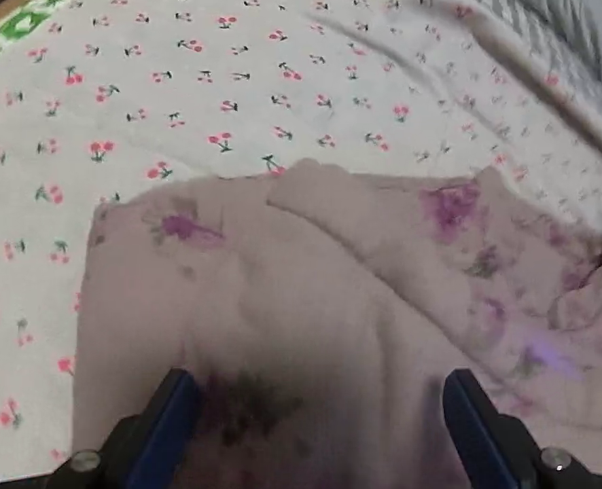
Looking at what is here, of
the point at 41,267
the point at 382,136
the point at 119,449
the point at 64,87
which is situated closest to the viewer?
the point at 119,449

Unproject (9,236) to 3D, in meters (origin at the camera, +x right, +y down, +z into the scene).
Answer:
(-0.150, -0.007, 0.178)

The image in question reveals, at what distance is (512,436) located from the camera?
0.075 m

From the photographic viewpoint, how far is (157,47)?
0.257 meters

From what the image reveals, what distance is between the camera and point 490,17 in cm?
31.6

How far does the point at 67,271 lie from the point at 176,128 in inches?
4.15

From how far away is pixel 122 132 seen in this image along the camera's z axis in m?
0.225

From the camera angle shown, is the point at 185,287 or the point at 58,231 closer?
the point at 185,287

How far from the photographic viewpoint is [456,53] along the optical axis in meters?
0.322

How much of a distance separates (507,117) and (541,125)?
4.6 centimetres

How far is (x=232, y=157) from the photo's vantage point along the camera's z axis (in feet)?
0.772

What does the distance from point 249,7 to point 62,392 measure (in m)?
0.291

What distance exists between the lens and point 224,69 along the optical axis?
262 mm

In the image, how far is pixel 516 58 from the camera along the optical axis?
31.8 cm

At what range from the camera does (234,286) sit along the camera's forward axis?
13.8 centimetres

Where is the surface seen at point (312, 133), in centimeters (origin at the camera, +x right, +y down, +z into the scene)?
(0.7, -7.0, 25.9)

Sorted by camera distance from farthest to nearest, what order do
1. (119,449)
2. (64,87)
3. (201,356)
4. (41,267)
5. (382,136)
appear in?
1. (382,136)
2. (64,87)
3. (41,267)
4. (201,356)
5. (119,449)

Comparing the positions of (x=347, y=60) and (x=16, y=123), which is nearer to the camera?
(x=16, y=123)

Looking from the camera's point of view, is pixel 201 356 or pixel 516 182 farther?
pixel 516 182

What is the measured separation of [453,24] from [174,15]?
23.5 cm

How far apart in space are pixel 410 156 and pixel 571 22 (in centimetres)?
44.0

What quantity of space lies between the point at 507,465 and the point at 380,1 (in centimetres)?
35.5

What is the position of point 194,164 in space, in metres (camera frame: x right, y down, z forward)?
(-0.059, -0.045, 0.226)
